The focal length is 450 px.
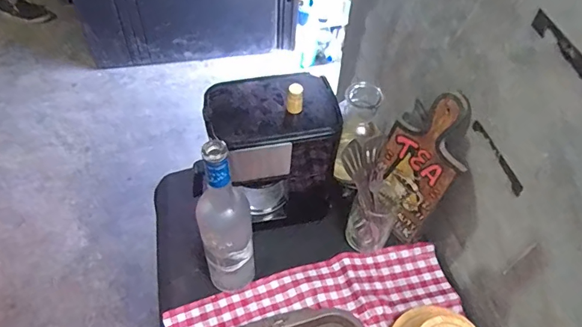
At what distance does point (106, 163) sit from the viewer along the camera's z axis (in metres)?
1.862

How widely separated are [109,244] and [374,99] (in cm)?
117.8

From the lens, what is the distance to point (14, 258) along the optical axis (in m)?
1.531

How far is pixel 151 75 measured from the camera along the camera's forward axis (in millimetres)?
2214

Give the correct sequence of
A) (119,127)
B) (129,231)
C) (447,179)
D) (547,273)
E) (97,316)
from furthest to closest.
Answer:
(119,127), (129,231), (97,316), (447,179), (547,273)

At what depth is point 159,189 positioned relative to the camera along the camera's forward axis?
892mm

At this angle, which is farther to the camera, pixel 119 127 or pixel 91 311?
pixel 119 127

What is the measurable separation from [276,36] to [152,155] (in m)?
0.939

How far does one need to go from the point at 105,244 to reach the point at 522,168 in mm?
1408

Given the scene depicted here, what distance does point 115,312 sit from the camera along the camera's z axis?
145.0 cm

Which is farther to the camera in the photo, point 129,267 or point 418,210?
point 129,267

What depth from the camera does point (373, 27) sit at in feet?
3.182

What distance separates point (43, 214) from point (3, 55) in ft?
3.064

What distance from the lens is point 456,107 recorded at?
2.250ft

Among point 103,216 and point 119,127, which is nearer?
point 103,216

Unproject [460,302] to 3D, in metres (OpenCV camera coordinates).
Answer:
(0.286, 0.234, 0.761)

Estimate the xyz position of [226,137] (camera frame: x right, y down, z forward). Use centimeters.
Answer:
(-9.2, -3.6, 64.3)

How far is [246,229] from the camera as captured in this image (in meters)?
0.644

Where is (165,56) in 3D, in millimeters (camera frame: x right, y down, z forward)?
(-628, -535, 2254)

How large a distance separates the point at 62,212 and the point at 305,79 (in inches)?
54.11

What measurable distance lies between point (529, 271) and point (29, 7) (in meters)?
2.660

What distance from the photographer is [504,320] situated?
670mm

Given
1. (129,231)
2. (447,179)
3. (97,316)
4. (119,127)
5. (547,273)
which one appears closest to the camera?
(547,273)
